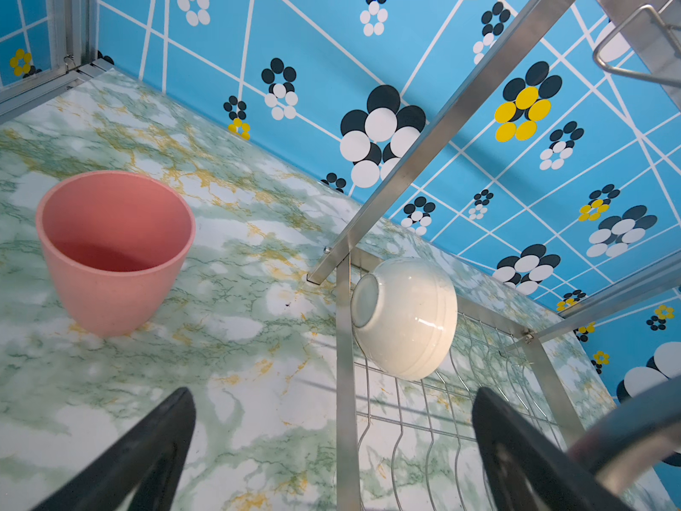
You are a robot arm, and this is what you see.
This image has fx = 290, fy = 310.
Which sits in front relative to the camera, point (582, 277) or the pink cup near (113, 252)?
The pink cup near (113, 252).
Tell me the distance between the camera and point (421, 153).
25.8 cm.
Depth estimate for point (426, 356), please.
28.4 cm.
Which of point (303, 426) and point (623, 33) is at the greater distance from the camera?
Point (303, 426).
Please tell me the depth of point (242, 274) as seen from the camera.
32.5 cm.
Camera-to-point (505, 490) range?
8.5 cm.
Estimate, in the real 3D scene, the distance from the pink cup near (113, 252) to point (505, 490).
27.6 cm.
